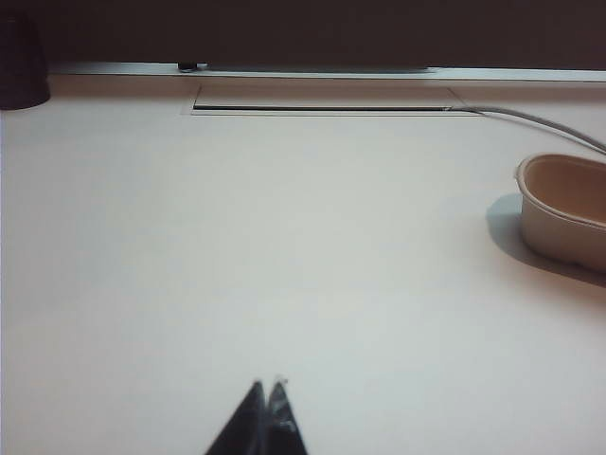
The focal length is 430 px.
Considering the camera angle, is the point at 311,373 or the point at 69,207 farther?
the point at 69,207

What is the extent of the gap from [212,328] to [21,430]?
10.7 cm

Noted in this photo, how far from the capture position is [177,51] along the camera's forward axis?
640mm

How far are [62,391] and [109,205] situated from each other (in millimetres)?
186

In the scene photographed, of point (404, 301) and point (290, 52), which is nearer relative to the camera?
point (404, 301)

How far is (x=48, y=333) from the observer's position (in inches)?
10.37

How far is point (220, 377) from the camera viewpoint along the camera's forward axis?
0.796ft

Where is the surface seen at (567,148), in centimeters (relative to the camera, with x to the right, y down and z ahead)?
(29.8, -9.3, 50.3)

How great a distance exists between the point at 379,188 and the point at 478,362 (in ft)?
0.663

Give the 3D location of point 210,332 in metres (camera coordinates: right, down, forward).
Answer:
(-0.063, 0.065, 0.268)

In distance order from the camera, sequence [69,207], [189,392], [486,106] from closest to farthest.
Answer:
[189,392] < [69,207] < [486,106]

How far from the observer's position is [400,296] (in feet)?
0.981

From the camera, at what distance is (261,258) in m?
0.327

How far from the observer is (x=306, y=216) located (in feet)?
1.226

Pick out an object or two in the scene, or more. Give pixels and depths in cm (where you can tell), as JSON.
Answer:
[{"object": "lunch box", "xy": [563, 213]}, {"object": "dark cup", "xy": [20, 61], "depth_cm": 53.3}]

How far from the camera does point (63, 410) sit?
22.3cm

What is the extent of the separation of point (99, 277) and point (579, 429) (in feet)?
1.011

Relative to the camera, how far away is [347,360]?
0.255m
